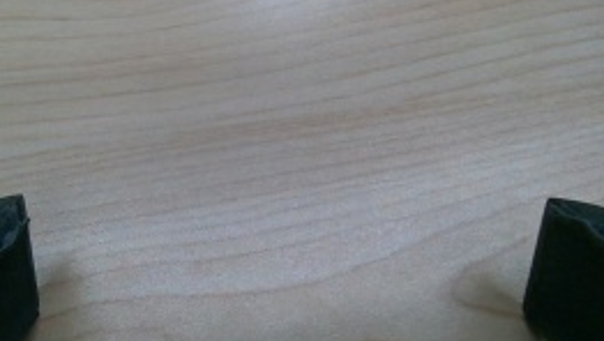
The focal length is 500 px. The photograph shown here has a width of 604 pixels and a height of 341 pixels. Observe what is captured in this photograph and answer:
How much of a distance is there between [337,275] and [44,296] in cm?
5.8

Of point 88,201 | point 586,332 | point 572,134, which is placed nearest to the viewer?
point 586,332

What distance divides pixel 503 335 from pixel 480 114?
51mm

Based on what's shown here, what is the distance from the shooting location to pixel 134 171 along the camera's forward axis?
4.15 inches

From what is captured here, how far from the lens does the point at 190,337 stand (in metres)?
0.090

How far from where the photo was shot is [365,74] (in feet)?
0.410

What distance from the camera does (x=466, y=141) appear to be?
0.390ft

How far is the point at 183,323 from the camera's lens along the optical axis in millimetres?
91

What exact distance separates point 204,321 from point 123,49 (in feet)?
0.230

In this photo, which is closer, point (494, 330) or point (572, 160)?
point (494, 330)

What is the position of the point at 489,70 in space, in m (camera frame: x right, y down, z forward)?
(0.044, -0.024, 0.130)

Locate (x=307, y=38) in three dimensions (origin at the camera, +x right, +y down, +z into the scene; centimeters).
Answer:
(0.1, -3.3, 12.9)

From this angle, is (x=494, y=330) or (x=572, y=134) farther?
(x=572, y=134)

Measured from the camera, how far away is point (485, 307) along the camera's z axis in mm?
100

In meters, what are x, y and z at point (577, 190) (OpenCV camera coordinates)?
(0.058, 0.005, 0.116)

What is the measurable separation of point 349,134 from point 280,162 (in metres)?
0.017

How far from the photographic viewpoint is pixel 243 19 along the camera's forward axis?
5.09 inches

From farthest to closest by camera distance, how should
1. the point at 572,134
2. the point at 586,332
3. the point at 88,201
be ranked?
1. the point at 572,134
2. the point at 88,201
3. the point at 586,332

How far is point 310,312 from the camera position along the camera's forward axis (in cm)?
9.5

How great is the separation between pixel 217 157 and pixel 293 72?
30 mm

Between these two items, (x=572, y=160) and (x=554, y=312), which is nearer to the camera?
(x=554, y=312)

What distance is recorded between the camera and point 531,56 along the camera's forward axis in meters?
0.133

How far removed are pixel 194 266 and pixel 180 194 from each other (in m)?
0.016
